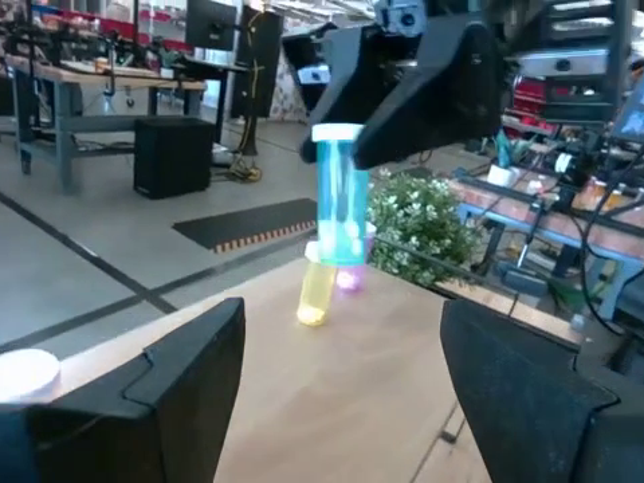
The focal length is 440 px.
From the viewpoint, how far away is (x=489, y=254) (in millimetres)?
2590

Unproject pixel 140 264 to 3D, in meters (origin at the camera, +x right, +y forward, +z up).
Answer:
(-0.982, 2.319, -0.127)

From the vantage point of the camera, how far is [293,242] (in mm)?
2981

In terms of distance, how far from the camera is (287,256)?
2765 mm

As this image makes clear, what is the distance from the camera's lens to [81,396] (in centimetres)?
5.9

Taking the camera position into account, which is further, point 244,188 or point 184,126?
point 244,188

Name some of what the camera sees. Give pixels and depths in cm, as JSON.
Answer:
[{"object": "yellow bottle", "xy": [317, 294], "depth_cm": 33.0}]

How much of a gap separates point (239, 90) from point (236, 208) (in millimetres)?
1734

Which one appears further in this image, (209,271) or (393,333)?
(209,271)

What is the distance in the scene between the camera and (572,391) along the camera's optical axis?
0.064 metres

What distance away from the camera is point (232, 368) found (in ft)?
0.300

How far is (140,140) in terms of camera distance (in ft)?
10.335

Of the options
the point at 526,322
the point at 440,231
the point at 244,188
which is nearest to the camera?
the point at 440,231

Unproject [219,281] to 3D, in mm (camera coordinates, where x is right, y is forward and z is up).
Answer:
(-554, 2327, -213)

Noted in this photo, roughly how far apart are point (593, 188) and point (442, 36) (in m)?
1.608

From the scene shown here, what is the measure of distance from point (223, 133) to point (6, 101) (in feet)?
7.148

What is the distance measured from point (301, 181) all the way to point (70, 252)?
2.506 metres

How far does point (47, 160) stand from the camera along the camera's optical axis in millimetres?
3343
